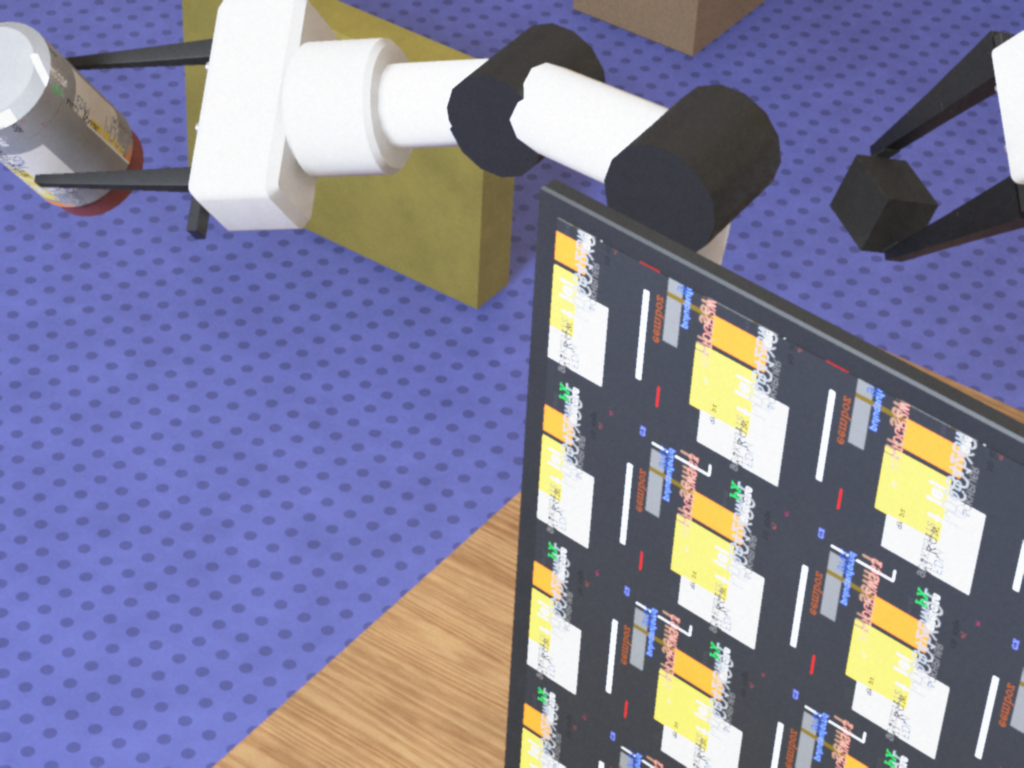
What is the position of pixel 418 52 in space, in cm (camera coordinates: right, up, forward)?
(-9.7, 34.3, 272.0)

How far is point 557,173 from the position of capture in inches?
119.73

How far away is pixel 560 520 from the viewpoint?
992mm

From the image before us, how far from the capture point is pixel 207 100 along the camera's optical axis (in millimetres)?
1312

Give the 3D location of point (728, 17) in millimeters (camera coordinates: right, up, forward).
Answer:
(271, 458, 3288)

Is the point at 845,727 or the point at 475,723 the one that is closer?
the point at 845,727

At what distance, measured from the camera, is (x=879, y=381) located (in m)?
0.85

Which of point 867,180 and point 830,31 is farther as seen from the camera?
point 830,31

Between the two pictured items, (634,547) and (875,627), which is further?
(634,547)

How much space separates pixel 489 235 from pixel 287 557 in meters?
0.46

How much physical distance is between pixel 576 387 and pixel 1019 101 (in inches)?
19.99

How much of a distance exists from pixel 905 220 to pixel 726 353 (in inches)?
24.33

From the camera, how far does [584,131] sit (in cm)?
118.8

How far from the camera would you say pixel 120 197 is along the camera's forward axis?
1.41 meters

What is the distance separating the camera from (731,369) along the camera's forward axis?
89.0cm

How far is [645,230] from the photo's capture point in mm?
895

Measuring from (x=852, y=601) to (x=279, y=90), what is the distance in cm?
51.0
